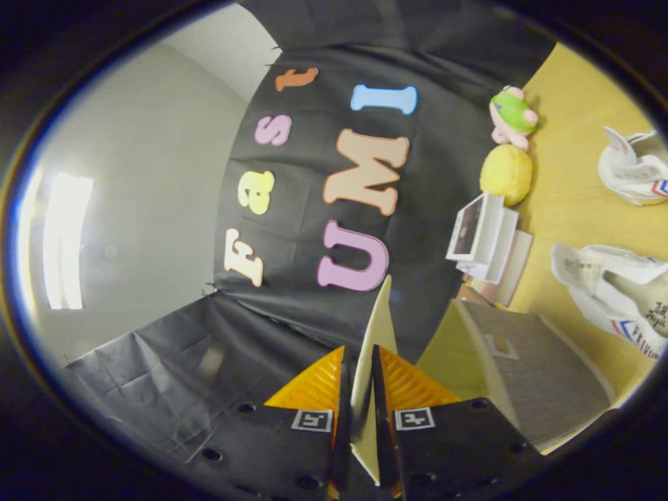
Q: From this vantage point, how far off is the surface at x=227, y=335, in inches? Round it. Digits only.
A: 45
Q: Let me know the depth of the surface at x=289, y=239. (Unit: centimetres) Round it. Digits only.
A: 111
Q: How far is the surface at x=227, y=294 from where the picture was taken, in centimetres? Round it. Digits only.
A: 141
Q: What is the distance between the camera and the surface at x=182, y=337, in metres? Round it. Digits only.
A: 1.08
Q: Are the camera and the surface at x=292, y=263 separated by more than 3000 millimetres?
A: no
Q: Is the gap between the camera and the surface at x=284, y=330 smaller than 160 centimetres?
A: yes
